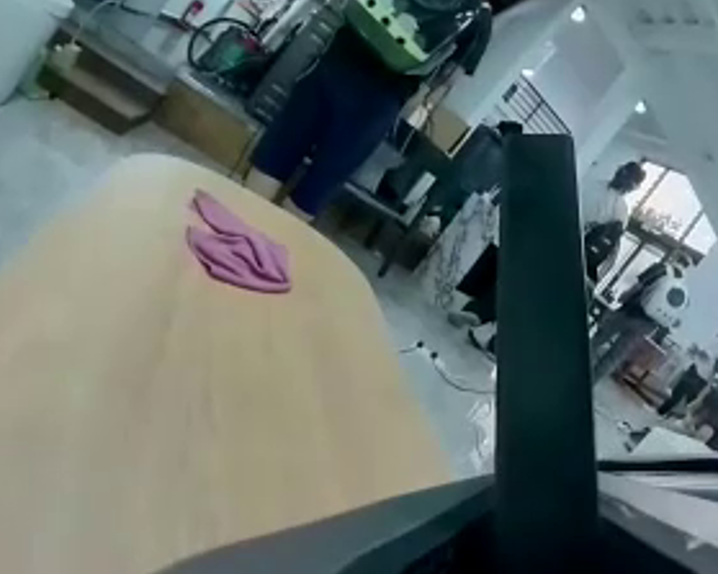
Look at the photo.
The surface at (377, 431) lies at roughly 0.44 m from the camera.
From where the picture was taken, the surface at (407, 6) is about 1.03 m away.
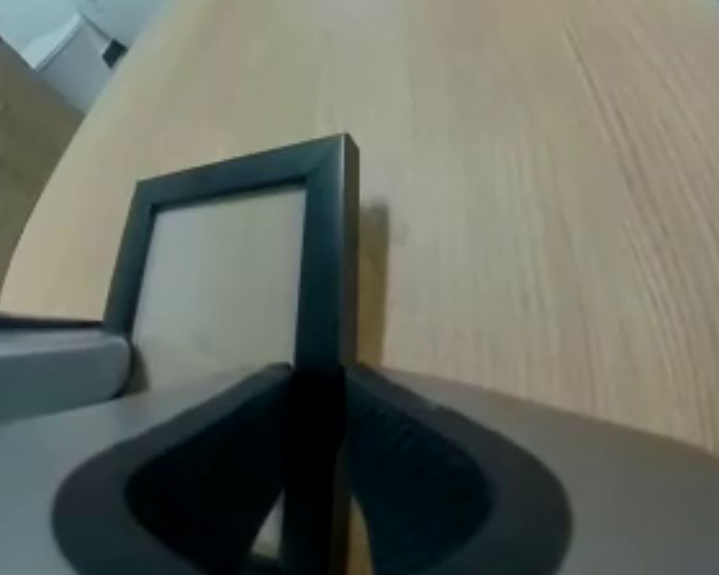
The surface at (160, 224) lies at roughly 0.14 m from the camera.
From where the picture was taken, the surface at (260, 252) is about 0.12 m away.
